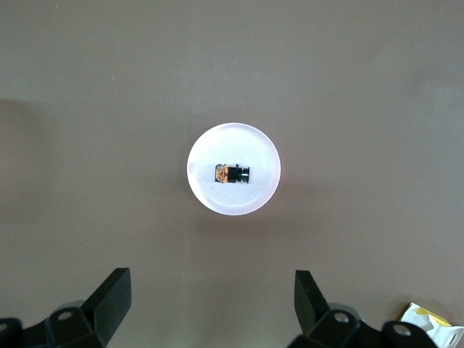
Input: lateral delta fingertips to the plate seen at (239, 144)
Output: 2.6 centimeters right
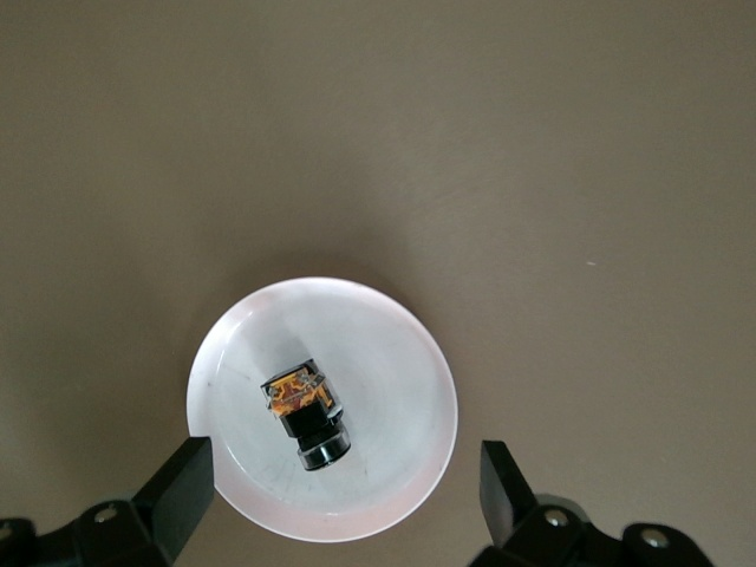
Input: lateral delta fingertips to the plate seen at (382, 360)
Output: 1.3 centimeters right
